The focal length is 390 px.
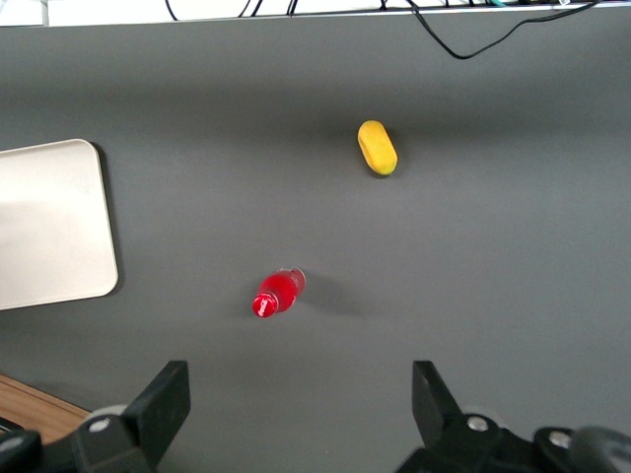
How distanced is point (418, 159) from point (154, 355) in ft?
1.82

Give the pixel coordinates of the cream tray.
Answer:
(50, 226)

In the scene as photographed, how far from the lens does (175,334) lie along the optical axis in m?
0.67

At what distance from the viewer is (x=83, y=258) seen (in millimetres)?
673

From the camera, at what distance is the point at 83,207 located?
669 millimetres

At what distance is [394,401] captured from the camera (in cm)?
65.0

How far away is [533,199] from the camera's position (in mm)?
611

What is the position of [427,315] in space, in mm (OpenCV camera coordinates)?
(171, 133, 633)

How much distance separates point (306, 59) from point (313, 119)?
9.6 centimetres

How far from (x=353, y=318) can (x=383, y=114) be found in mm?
334

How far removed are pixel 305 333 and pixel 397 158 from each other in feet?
1.06

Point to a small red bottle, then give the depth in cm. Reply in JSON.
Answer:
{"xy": [278, 294], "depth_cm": 51.0}

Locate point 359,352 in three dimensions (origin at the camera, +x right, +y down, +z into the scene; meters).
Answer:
(0.062, 0.196, 0.645)

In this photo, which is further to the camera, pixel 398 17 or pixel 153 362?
pixel 153 362

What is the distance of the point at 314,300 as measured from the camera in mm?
646

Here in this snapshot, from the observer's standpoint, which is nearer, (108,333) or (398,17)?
(398,17)

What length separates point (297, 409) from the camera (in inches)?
26.16

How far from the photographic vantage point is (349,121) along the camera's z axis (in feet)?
2.07
